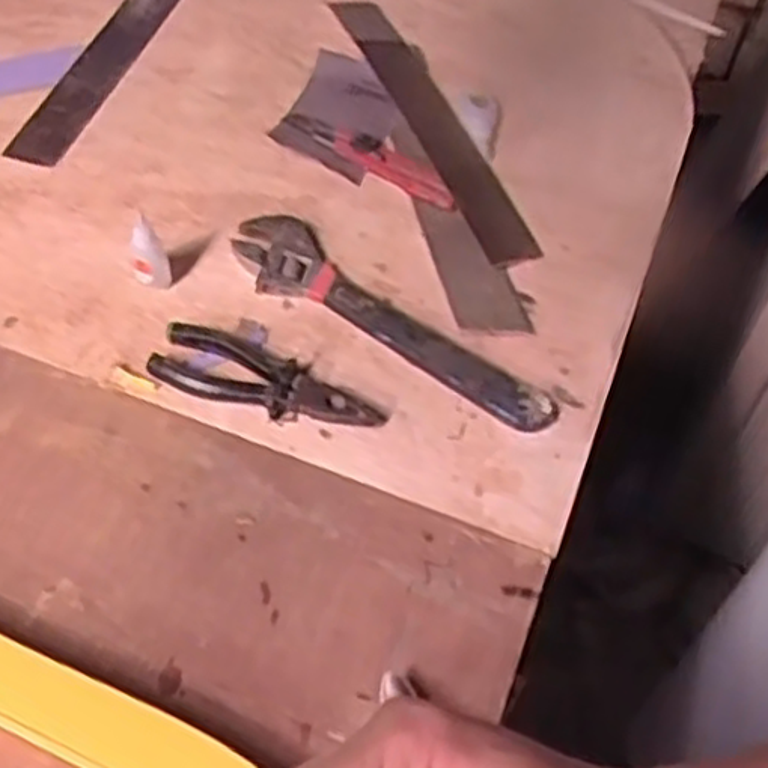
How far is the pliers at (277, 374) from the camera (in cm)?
74.6
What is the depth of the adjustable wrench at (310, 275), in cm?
77.6
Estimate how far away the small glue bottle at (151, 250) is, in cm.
79.1
